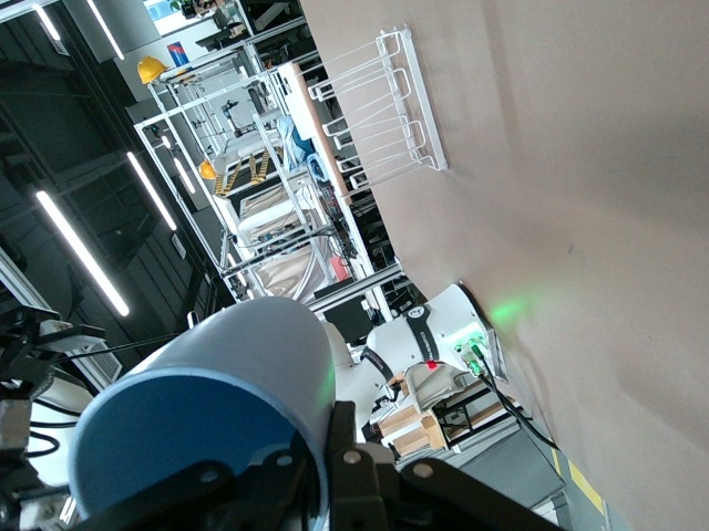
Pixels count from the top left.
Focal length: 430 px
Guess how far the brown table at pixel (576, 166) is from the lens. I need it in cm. 42.1 centimetres.
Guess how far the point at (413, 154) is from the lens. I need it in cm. 87.7 centimetres.
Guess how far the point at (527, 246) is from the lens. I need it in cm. 59.6 centimetres.
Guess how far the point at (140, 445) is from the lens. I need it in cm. 15.5 centimetres.
